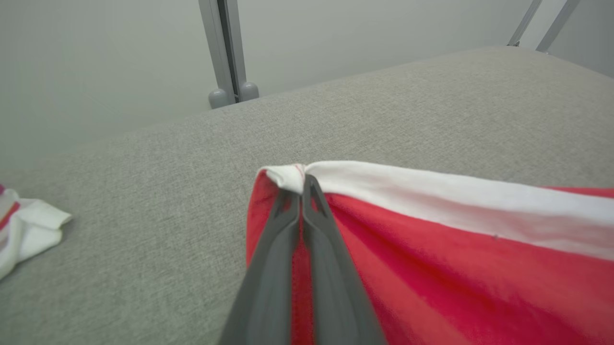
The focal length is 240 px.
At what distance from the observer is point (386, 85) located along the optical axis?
25.6 centimetres

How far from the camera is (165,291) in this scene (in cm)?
10.7

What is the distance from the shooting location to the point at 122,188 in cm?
15.0

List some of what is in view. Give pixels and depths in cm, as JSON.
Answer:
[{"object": "grey metal post", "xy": [220, 49], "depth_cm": 44.2}]

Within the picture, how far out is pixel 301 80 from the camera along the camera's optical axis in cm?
56.2

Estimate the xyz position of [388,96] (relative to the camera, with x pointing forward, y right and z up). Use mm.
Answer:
(237, 85, 72)

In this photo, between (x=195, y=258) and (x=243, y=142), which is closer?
(x=195, y=258)

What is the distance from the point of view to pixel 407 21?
22.25 inches

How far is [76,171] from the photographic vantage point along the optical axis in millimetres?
163

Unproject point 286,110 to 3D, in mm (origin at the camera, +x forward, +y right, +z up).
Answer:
(217, -18, 52)

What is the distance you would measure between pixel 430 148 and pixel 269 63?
16.64 inches

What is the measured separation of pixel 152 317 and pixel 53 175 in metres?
0.145

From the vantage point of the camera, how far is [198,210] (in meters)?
0.138

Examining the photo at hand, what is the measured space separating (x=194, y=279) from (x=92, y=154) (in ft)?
0.483

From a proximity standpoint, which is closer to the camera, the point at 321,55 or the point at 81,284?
the point at 81,284

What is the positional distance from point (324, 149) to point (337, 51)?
458 millimetres

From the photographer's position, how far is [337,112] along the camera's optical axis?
0.700 feet

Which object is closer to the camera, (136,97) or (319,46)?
(136,97)
